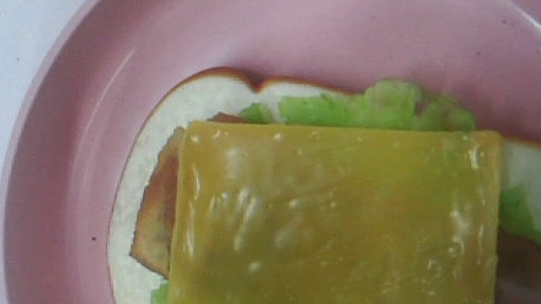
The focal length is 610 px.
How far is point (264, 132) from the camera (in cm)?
16.4
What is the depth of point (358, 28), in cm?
19.0
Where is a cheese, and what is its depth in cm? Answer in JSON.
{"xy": [334, 259], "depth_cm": 16.0}
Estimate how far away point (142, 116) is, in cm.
20.0
